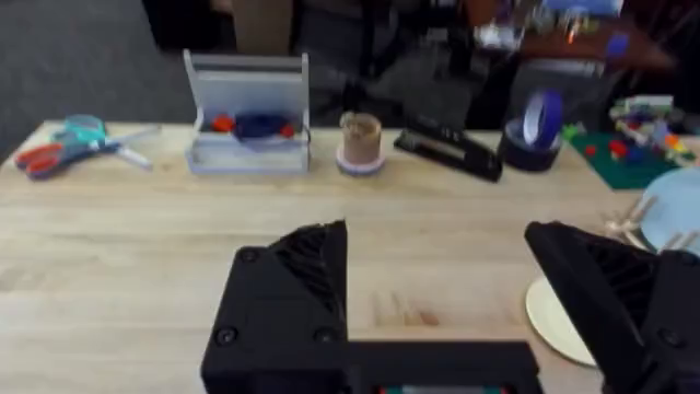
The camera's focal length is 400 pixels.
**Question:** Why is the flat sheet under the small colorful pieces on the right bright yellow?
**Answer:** It isn't yellow; the sheet under those small pieces is dark green.

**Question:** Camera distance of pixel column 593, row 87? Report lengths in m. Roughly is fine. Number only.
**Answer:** 2.8

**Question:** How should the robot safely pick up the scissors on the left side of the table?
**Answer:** Grip them by the handles with the blades kept shut and pointing away from people.

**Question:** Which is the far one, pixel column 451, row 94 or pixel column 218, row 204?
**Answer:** pixel column 451, row 94

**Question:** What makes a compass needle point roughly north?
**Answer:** Earth's magnetic field

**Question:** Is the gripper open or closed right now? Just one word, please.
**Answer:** Open

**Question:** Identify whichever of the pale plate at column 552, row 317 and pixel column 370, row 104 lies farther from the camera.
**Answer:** pixel column 370, row 104

